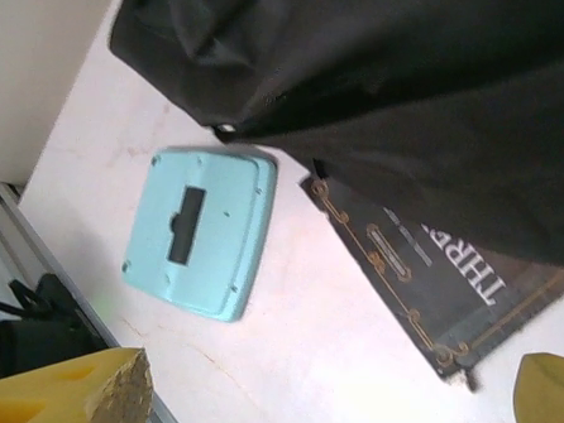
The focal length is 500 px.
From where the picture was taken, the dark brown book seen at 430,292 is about 10.0 inches away.
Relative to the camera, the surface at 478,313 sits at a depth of 9.4 inches.
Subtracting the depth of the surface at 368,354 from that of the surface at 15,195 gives 14.7 inches.
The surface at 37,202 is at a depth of 23.3 inches.
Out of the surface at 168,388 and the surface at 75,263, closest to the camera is the surface at 168,388.
